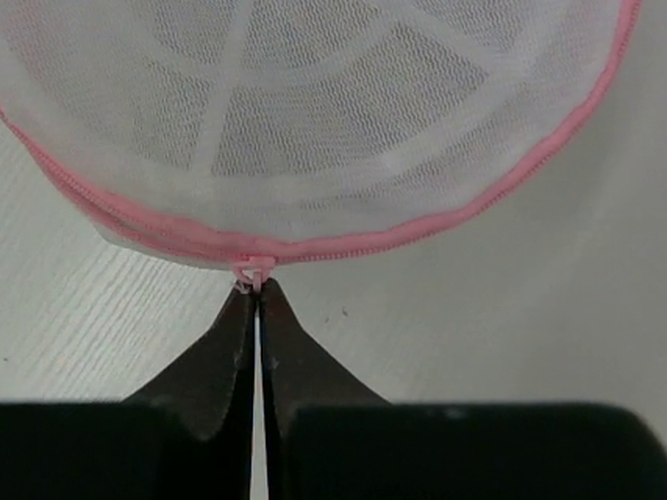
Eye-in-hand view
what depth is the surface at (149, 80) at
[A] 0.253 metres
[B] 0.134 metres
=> B
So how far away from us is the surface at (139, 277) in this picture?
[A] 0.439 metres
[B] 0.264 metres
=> B
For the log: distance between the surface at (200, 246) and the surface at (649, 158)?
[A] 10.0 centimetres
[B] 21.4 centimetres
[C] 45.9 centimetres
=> B
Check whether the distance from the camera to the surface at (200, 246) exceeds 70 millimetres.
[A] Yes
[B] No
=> A
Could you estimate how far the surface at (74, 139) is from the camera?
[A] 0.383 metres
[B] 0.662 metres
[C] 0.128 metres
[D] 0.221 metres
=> C
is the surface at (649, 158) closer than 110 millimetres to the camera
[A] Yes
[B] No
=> B
